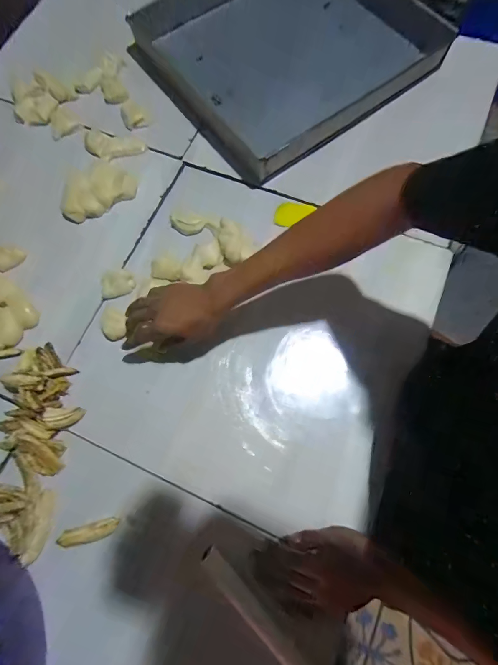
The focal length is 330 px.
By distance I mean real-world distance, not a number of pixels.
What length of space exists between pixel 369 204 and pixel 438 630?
0.443 meters

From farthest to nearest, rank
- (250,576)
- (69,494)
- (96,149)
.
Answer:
1. (96,149)
2. (69,494)
3. (250,576)

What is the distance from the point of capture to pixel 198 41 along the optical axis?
570 millimetres

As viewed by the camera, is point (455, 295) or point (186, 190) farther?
point (186, 190)

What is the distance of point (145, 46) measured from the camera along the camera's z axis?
63.8 cm

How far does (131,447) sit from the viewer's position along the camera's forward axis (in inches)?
18.50

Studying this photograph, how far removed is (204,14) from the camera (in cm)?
53.2

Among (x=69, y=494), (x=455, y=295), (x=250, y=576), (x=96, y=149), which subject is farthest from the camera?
(x=96, y=149)

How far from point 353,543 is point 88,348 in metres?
0.454

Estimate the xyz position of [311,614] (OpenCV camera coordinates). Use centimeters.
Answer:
(7.3, 32.7, 38.0)

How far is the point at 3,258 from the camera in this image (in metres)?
0.544

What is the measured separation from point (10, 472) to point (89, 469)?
0.112 m

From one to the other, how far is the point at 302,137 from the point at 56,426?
607mm

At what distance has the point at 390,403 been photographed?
1.391 ft

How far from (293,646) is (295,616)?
1.06 inches

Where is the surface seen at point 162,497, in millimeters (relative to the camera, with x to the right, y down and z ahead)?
(-117, 224, 444)

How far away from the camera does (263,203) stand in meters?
0.610

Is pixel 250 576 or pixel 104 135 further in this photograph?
pixel 104 135

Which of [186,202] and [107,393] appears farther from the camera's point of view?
[186,202]

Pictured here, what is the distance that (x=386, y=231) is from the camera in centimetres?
34.7

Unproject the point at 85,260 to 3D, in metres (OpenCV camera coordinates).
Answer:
(-0.364, -0.161, 0.729)

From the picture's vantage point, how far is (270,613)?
15.04 inches

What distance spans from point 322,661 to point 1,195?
2.942 ft
